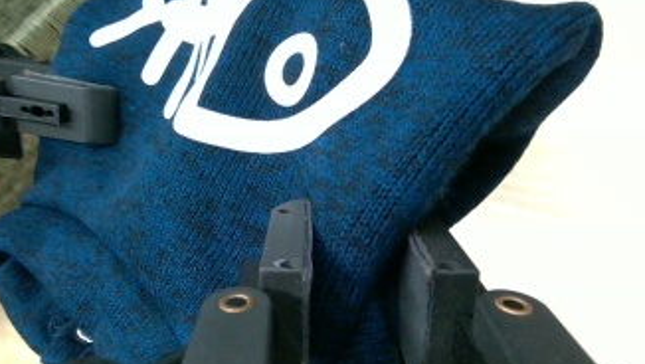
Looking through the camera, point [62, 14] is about 309 millimeters away.
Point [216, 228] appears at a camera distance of 121 millimeters.
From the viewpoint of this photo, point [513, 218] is 200 millimeters away.
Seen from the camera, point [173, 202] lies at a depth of 136 millimeters.
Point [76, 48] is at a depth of 191 millimeters.
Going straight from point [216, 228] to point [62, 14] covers 281 millimeters.
